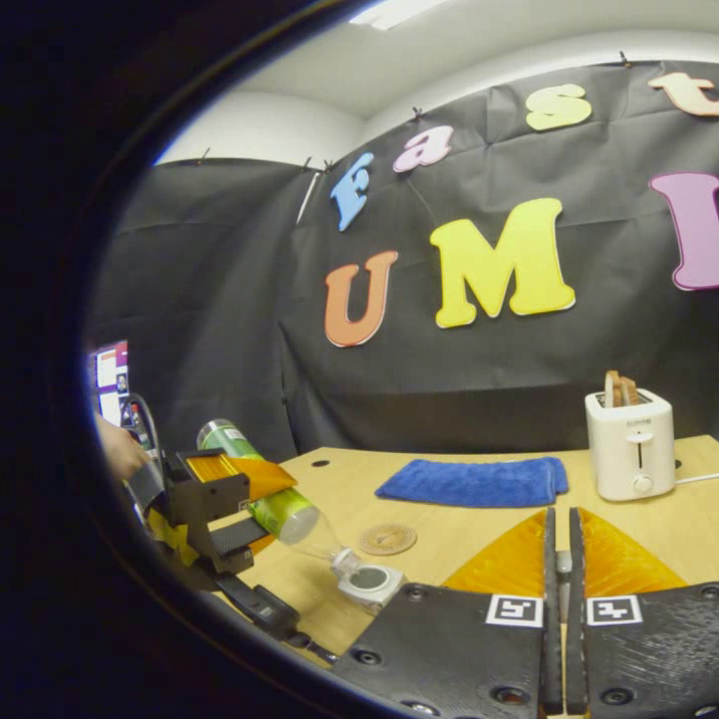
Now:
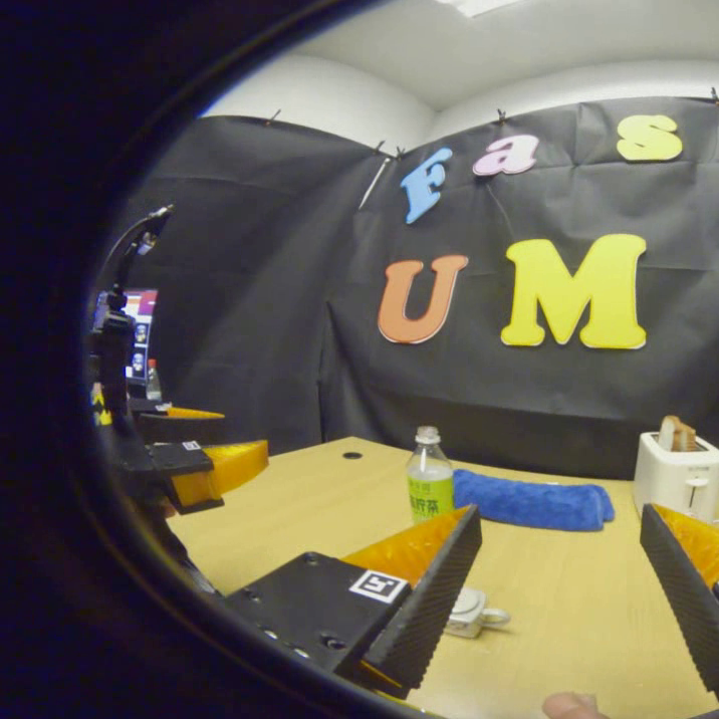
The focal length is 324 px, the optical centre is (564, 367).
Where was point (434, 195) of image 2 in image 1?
[361, 199]
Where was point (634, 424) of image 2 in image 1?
[581, 387]
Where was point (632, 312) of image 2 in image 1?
[557, 273]
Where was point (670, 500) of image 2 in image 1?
[614, 463]
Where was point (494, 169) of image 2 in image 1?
[412, 163]
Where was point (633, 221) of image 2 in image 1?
[548, 185]
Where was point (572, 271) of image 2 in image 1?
[493, 244]
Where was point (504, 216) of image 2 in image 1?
[425, 205]
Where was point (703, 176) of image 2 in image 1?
[615, 132]
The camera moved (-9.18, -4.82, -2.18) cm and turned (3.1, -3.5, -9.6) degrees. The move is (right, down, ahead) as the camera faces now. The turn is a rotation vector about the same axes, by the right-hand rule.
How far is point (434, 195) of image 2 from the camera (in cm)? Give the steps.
In image 1: (361, 199)
Lens distortion: too large to triangulate
Depth ≈ 95.1 cm
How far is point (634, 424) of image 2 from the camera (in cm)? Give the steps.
In image 1: (581, 387)
Lens distortion: too large to triangulate
Depth ≈ 68.3 cm
